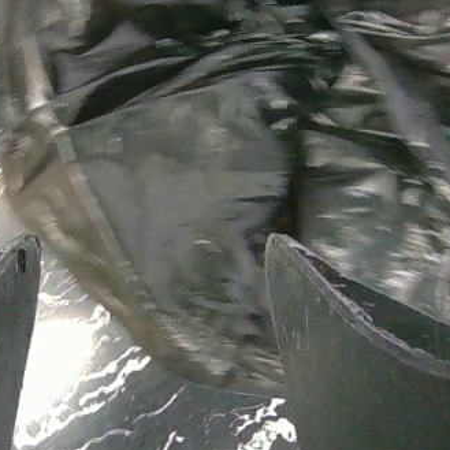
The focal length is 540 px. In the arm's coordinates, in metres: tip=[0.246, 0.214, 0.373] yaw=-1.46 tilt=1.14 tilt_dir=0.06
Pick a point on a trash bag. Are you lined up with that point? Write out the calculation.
Trash bag: at (324, 47)
Going straight down, the gripper lands at: (142, 269)
Error right in the picture ≈ 0.085 m
Error up in the picture ≈ 0.102 m
Picture right, in the arm's axes = (cos(yaw), sin(yaw)) = (cos(-1.46), sin(-1.46)) = (0.111, -0.994)
Picture up, in the arm's axes = (-sin(yaw), cos(yaw)) = (0.994, 0.111)
Move = error right × picture right + error up × picture up = 0.085 × (0.111, -0.994) + 0.102 × (0.994, 0.111) = (0.111, -0.073) m
Target = tip + move = (0.246, 0.214) + (0.111, -0.073) = (0.357, 0.141) m
Distance to move = √(0.111² + (-0.073)²) = 0.133 m
Lined up (within 0.02 m)? 0.133 ≥ 0.02, so no
